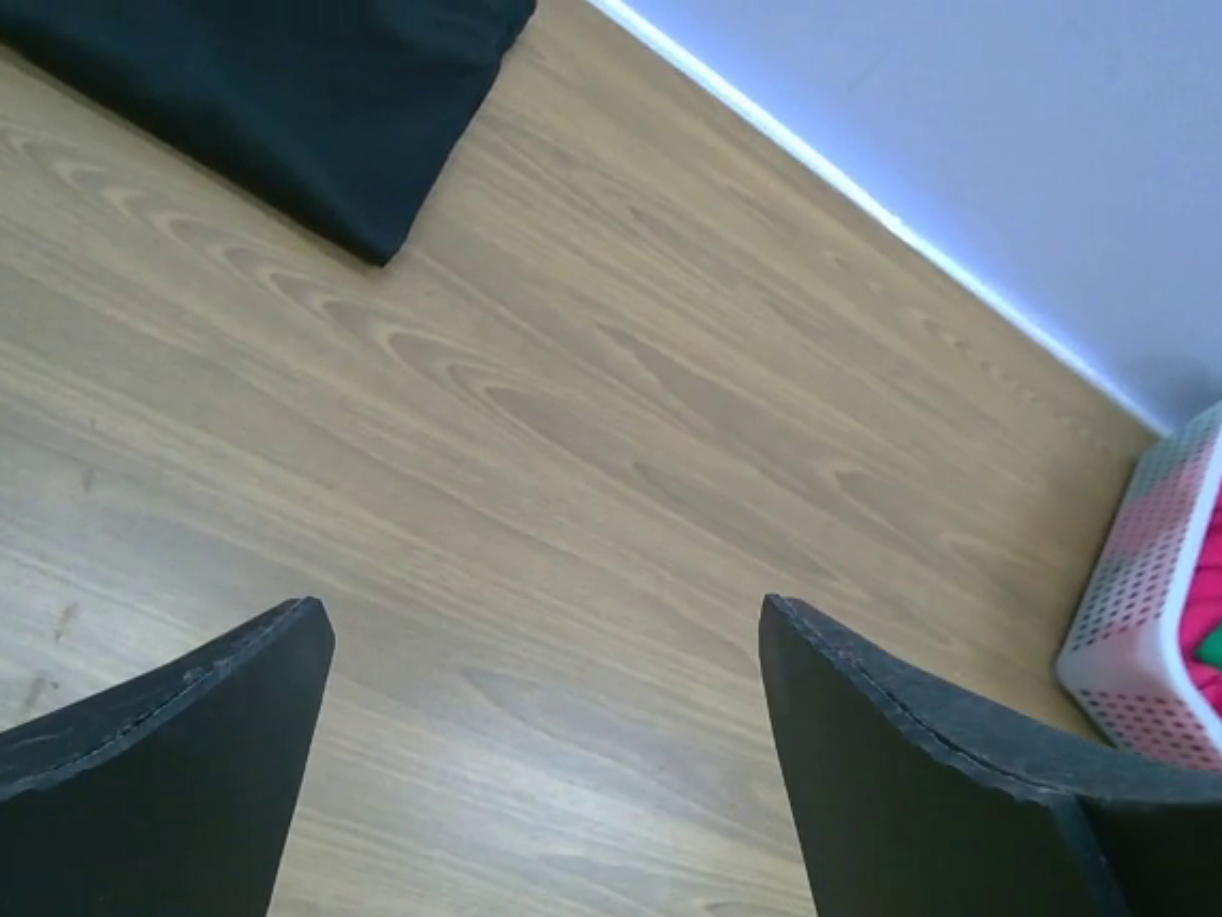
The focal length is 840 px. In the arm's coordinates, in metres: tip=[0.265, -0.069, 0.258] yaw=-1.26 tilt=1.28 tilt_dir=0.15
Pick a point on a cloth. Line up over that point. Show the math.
Cloth: at (330, 105)
Going straight down, the gripper lands at: (295, 740)
Gap right in the image ≈ -0.023 m, after correcting for the viewing angle (in raw pixels, the point is right of the landing spot)
Gap up in the image ≈ 0.304 m
Image right, in the arm's axes = (cos(yaw), sin(yaw)) = (cos(-1.26), sin(-1.26)) = (0.306, -0.952)
Image up, in the arm's axes = (-sin(yaw), cos(yaw)) = (0.952, 0.306)
Move = gap right * image right + gap up * image up = -0.023 * (0.306, -0.952) + 0.304 * (0.952, 0.306) = (0.282, 0.115) m
Target = tip + move = (0.265, -0.069) + (0.282, 0.115) = (0.547, 0.046) m
Length of the move = sqrt(0.282^2 + 0.115^2) = 0.305 m
Lined up before moving (within 0.02 m)? 0.305 >= 0.02, so no
